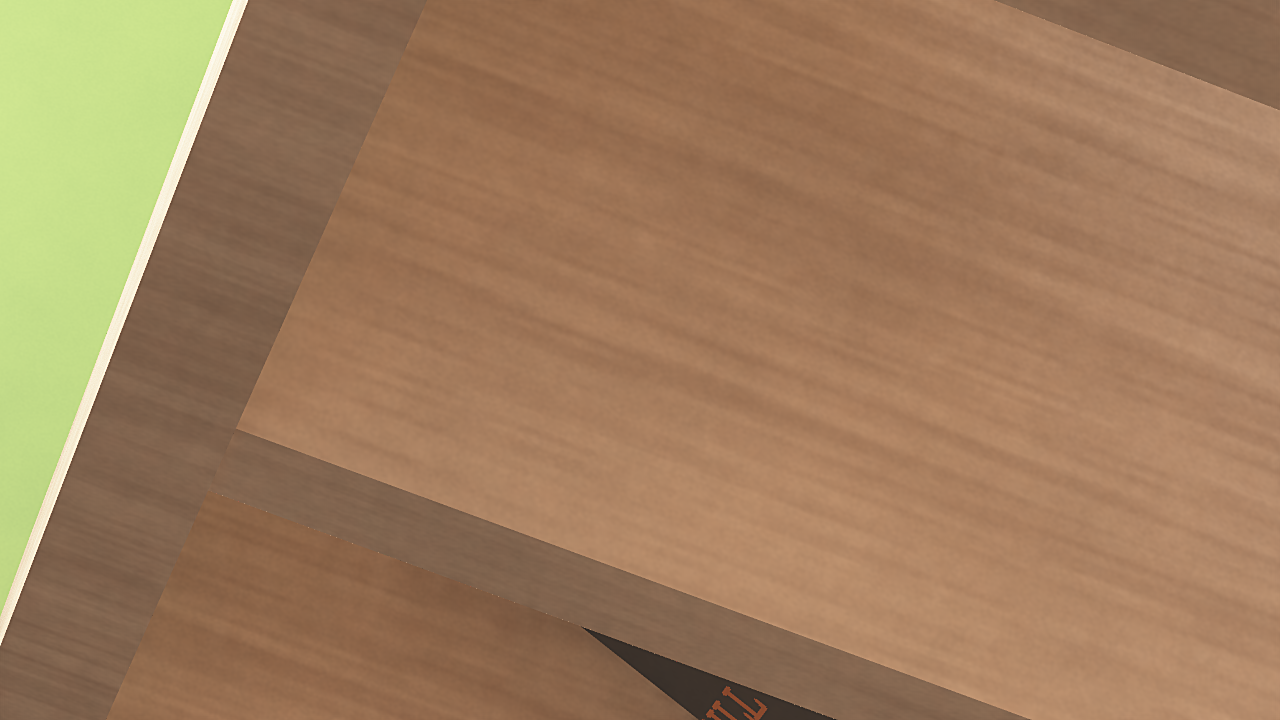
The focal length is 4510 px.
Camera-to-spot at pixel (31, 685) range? 55.2 cm or so.
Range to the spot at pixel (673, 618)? The spot at pixel (673, 618) sits about 50.0 cm away.
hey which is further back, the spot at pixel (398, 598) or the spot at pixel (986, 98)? The spot at pixel (398, 598) is the more distant one.
